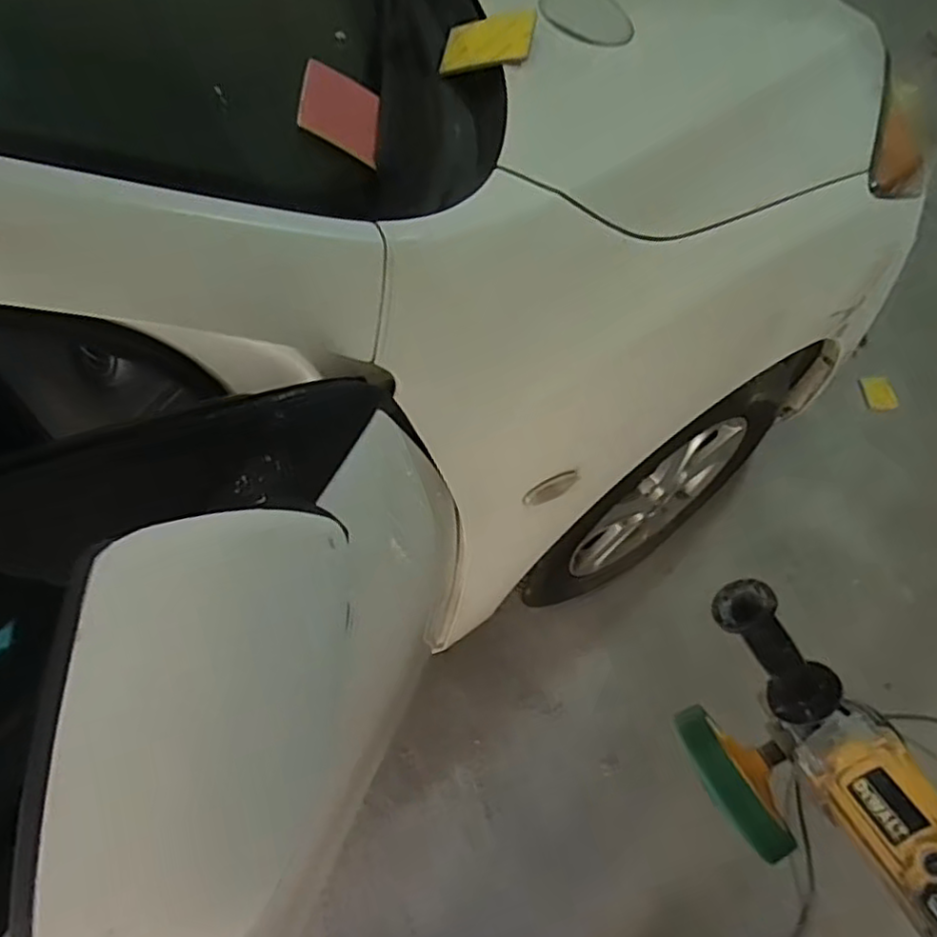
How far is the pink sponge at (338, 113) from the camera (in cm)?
59.3
